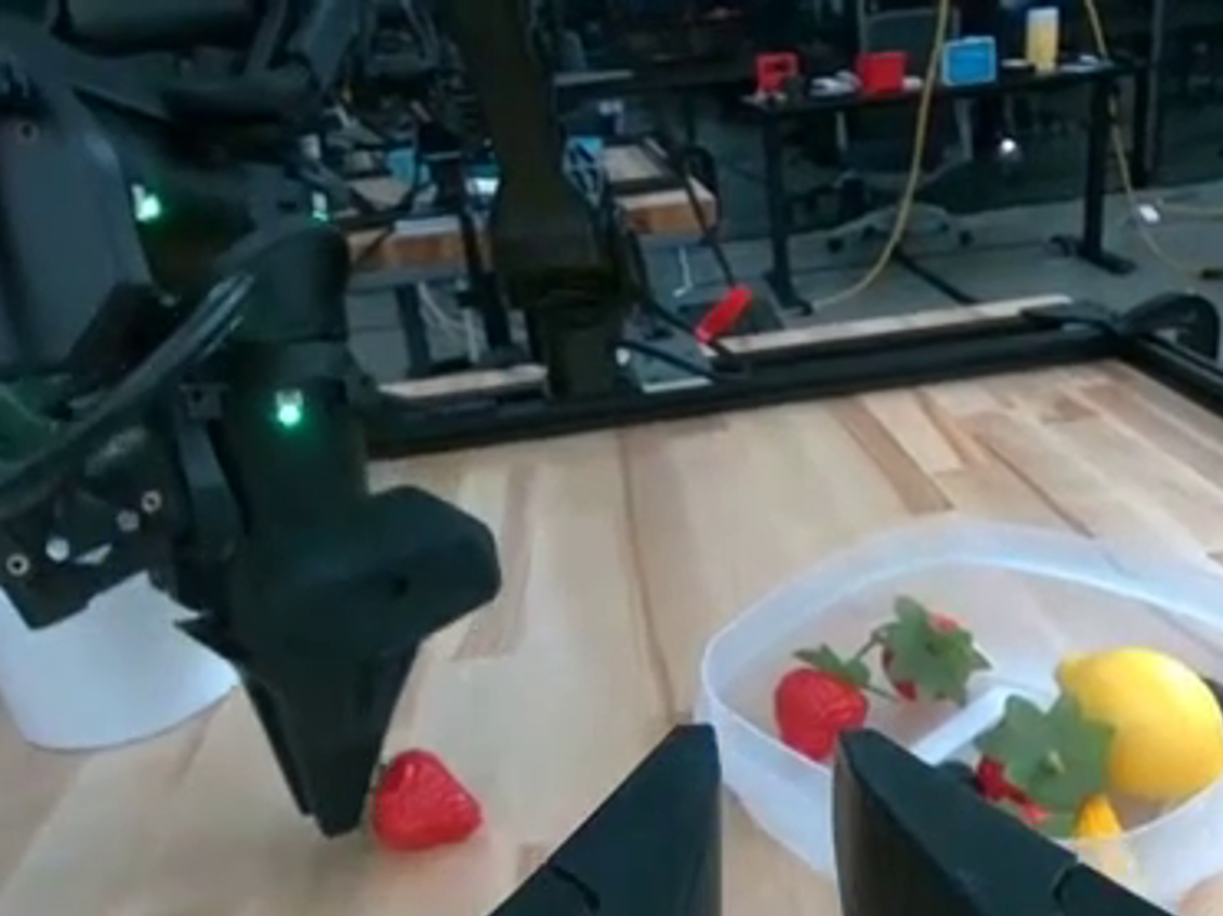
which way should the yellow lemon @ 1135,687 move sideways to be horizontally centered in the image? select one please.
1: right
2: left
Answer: 2
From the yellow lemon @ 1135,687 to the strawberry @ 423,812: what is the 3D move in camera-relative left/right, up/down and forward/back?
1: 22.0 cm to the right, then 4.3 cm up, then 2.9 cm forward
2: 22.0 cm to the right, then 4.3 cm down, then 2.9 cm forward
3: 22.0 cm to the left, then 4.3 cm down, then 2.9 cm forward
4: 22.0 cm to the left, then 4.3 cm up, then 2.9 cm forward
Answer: 3
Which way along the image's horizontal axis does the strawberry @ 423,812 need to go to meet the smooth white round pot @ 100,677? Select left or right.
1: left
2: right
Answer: 1
